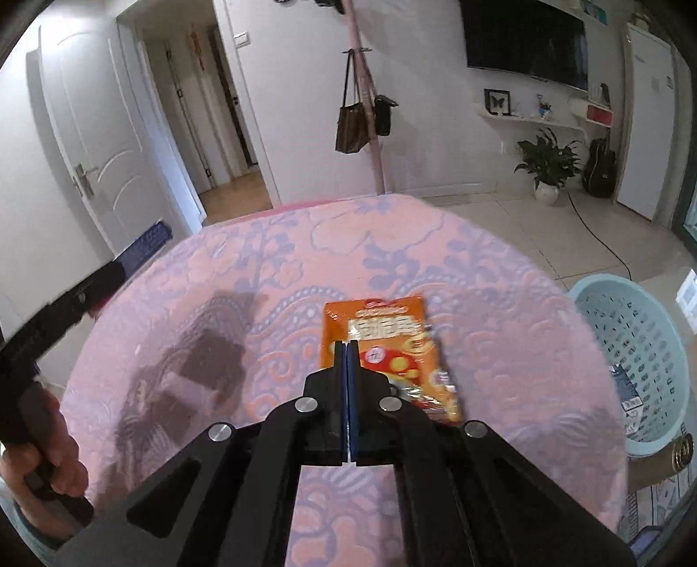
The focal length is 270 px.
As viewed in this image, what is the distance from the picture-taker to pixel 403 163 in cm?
162.4

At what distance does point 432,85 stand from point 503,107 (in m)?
0.50

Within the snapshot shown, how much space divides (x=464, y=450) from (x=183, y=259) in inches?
14.66

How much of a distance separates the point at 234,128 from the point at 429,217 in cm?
345.3

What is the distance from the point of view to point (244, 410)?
0.17 metres

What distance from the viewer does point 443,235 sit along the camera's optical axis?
0.817 ft

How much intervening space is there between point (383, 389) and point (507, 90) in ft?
6.46

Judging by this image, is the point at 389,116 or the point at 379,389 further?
the point at 389,116

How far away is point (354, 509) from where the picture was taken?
4.43 inches

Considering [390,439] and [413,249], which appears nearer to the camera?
[390,439]

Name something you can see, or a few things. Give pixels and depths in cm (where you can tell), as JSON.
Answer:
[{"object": "orange snack packet", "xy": [383, 319], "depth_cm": 18.9}, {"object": "pale blue plastic basket", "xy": [630, 346]}, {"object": "potted plant", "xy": [549, 169], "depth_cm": 130.3}]

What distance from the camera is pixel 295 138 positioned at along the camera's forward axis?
1.48 m

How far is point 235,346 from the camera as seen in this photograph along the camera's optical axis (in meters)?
0.21

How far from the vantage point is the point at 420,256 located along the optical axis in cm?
23.8

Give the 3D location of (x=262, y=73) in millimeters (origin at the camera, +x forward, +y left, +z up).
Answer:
(1178, 494, 1214)

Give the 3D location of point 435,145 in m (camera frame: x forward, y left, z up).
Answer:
(1.530, -0.560, 0.883)

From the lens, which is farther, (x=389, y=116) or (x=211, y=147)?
(x=211, y=147)

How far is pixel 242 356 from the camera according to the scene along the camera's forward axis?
0.20 metres
